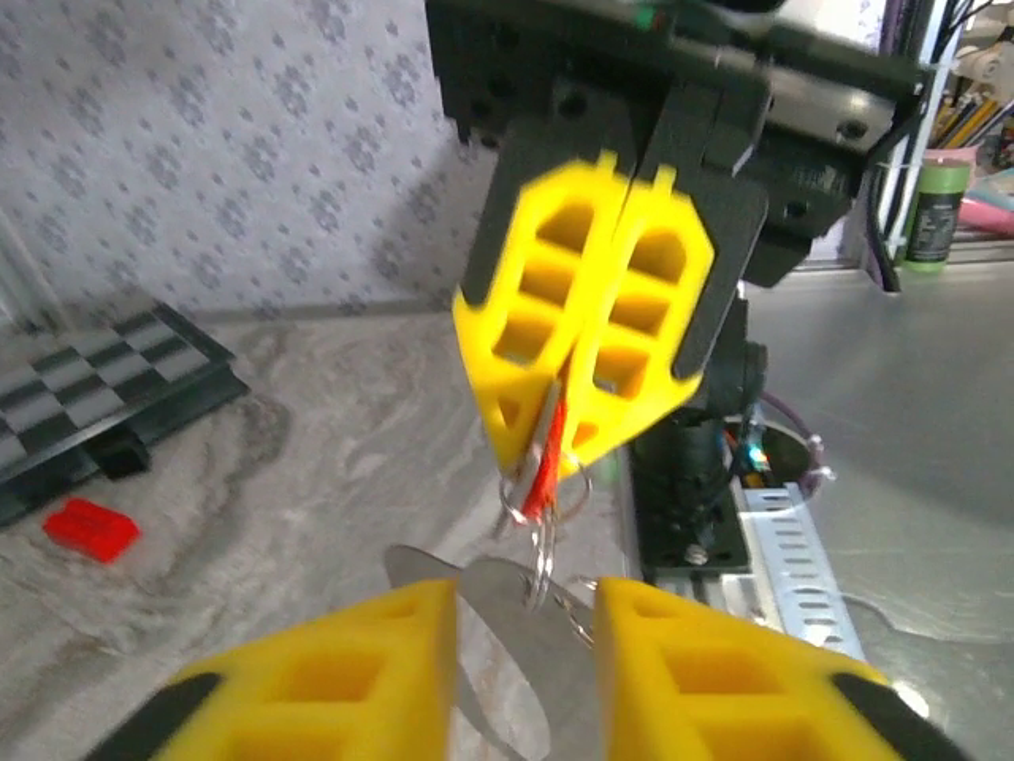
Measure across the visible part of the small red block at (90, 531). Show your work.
True size ≈ 3.5 cm
Endpoints: (82, 552), (101, 505)
Size in pixels = √((101 − 82)² + (552 − 505)²) = 51 px
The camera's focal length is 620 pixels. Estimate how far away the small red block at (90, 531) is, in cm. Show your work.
Distance from the camera = focal length × true size ÷ size in pixels = 620 × 3.5 ÷ 51 = 42.5 cm
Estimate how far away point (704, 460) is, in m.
0.43
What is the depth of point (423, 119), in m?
0.64
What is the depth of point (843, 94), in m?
0.12
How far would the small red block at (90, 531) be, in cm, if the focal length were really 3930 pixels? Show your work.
Distance from the camera = focal length × true size ÷ size in pixels = 3930 × 3.5 ÷ 51 = 269.7 cm
